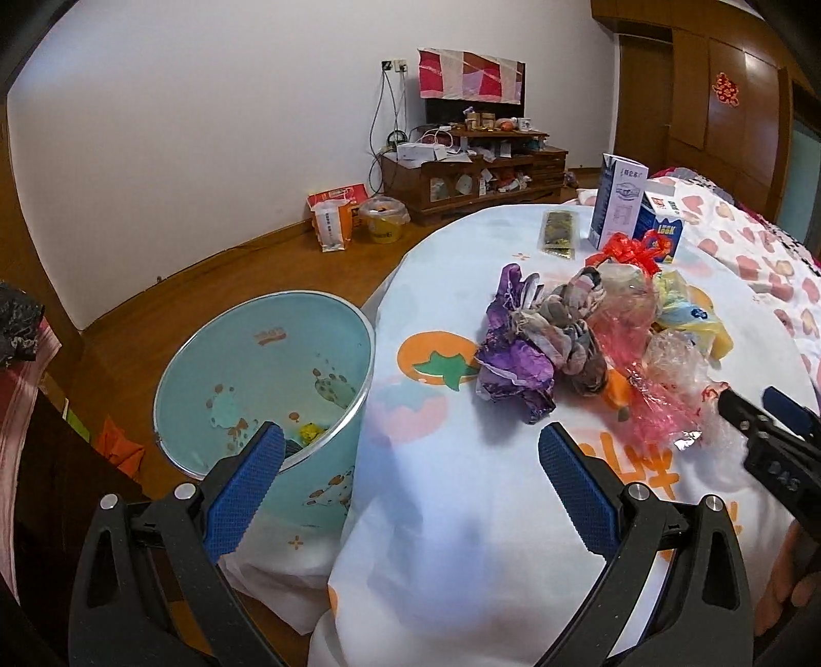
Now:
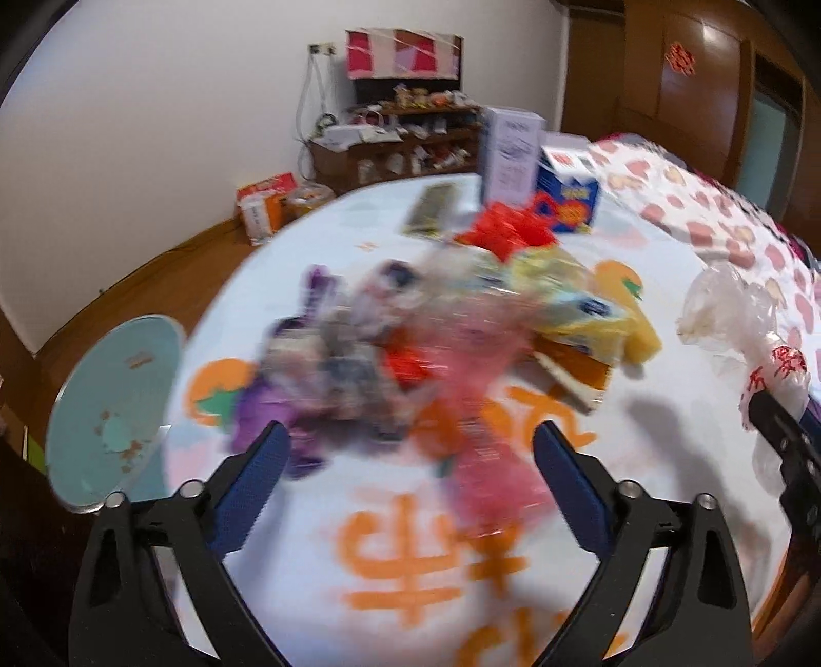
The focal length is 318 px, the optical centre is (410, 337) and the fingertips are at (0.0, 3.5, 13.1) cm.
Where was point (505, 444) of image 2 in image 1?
[665, 398]
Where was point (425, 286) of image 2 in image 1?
[605, 288]
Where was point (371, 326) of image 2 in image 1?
[585, 309]
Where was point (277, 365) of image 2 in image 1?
[534, 327]
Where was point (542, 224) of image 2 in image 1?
[651, 253]
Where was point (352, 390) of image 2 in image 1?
[583, 351]
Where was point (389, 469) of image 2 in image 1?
[590, 415]
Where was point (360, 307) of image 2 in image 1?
[576, 296]
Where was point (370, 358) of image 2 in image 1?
[589, 330]
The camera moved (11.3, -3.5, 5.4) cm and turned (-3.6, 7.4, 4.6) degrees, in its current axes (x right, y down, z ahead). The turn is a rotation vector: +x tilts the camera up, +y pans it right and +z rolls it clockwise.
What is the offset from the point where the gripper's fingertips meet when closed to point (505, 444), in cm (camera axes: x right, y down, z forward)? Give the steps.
Same point in image 1: (665, 398)
Lens distortion: too large to triangulate
Depth by eye ≈ 13.5 cm
Right of the camera ≈ 4.3 cm
Down from the camera ≈ 4.9 cm
Offset = (right, down, depth) - fingertips = (4.3, 4.9, 13.5) - (0.0, 3.5, 13.1) = (4.3, 1.4, 0.4) cm
If I closed now, would that point be between the fingertips? maybe
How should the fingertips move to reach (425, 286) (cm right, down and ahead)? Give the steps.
Same point in image 1: (605, 288)
Lens distortion: too large to triangulate
Depth by eye ≈ 18.2 cm
Right of the camera = (x - centre x) * depth / focal length = (425 - 410) * 18.2 / 318 = 0.9 cm
Down from the camera = (y - centre y) * depth / focal length = (286 - 337) * 18.2 / 318 = -2.9 cm
Offset = (right, down, depth) - fingertips = (0.9, -2.9, 18.2) - (0.0, 3.5, 13.1) = (0.9, -6.4, 5.1) cm
If I closed now, would that point be between the fingertips? no
